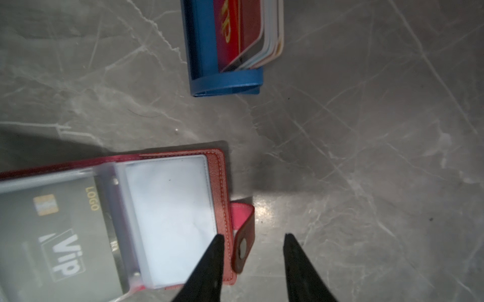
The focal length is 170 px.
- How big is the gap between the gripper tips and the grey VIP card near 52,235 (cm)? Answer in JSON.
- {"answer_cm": 11.5}
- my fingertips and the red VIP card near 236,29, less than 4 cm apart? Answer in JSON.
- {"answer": false}
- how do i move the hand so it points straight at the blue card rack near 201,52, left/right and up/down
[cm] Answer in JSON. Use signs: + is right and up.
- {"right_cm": -2.7, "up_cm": 9.0}
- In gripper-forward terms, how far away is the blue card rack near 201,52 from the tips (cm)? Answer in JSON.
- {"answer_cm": 4.6}
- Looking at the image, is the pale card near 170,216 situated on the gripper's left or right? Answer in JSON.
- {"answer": "left"}
